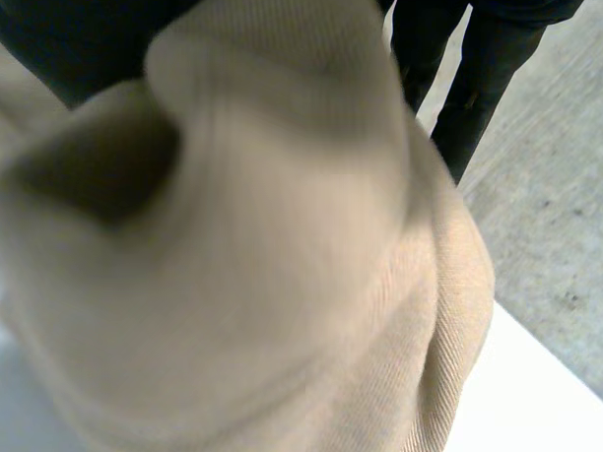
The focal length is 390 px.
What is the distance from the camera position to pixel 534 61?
1.843 ft

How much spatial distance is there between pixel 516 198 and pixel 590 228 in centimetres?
9.9

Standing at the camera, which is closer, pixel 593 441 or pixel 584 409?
pixel 593 441

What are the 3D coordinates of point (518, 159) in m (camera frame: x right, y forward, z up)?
(0.323, 0.571, 0.100)

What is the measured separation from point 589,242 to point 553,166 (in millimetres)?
115

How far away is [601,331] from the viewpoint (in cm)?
51.5

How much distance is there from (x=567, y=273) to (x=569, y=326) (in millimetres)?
73

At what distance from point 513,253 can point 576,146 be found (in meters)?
0.172

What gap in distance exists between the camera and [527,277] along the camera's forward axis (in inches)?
22.11

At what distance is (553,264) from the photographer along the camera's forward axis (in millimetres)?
545

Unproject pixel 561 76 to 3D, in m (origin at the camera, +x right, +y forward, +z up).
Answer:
(0.371, 0.545, 0.214)

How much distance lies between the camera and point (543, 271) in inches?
21.71

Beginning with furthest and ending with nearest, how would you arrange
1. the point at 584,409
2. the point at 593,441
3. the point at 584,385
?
the point at 584,385
the point at 584,409
the point at 593,441

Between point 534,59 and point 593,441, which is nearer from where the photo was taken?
point 593,441

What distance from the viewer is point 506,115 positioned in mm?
580

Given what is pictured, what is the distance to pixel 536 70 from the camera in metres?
0.560

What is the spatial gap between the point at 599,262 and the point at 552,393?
24.3 cm

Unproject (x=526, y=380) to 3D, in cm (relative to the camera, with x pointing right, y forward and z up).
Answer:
(20.4, 35.2, -14.1)

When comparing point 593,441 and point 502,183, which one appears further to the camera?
point 502,183

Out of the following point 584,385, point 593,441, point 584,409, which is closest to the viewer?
point 593,441

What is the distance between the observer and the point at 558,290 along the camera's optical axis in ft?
1.775

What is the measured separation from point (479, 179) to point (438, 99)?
0.486 ft

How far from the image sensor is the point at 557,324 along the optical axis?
0.541 meters
